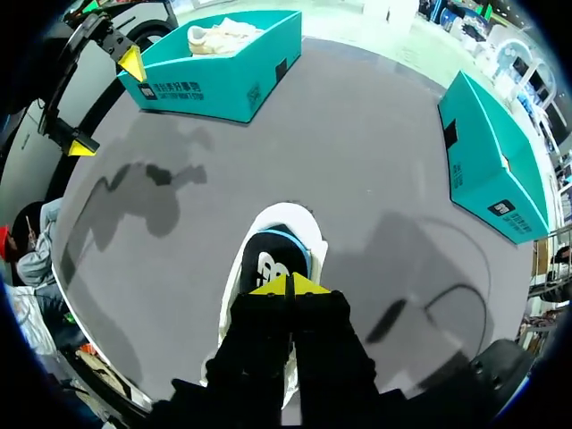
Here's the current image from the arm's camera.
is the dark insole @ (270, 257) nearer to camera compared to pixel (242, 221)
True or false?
True.
